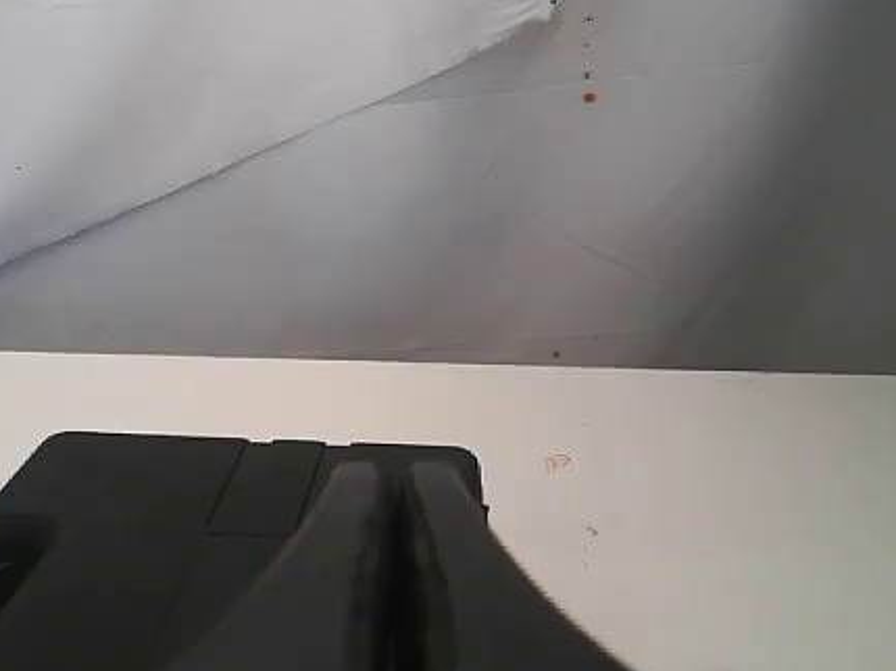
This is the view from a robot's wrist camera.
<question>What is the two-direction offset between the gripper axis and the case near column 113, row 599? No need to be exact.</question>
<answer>Left 10 cm / down 17 cm.</answer>
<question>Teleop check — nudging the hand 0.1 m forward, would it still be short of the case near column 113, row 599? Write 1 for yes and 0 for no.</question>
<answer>1</answer>
